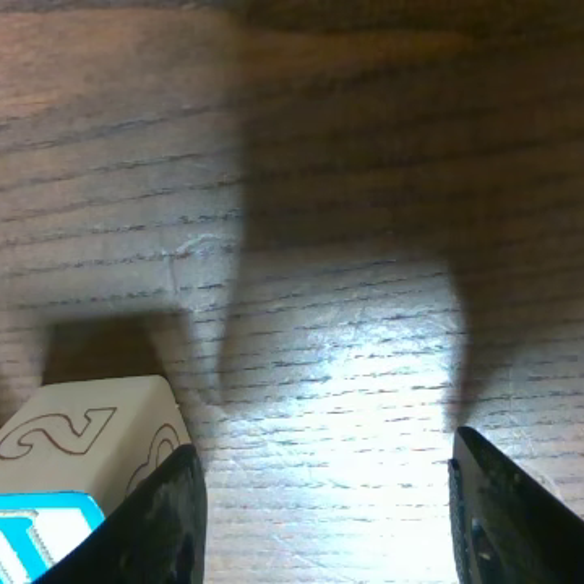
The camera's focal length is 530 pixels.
I'm aiming for the block at pixel <96, 430>: left or right from here? Answer: The block at pixel <96, 430> is positioned to the gripper's left.
Camera distance of the block at pixel <96, 430>? Answer: Seen from the camera, the block at pixel <96, 430> lies at a depth of 9.2 centimetres.
The block at pixel <96, 430>: how far above or below the gripper axis, as the wrist camera sees it? Answer: In the wrist view, the vertical jog that puts the tool tip in line with the block at pixel <96, 430> is 1.1 centimetres up.
